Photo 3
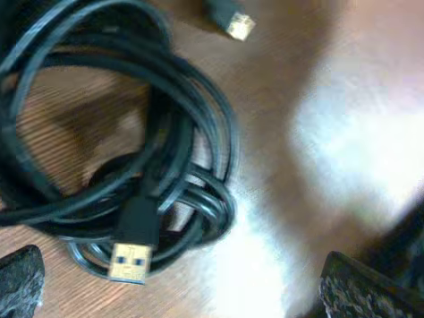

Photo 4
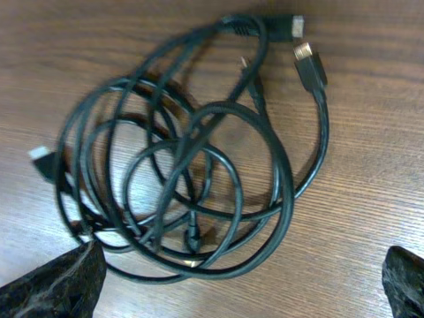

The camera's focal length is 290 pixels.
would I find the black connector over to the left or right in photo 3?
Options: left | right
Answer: left
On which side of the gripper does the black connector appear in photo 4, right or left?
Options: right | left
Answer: right
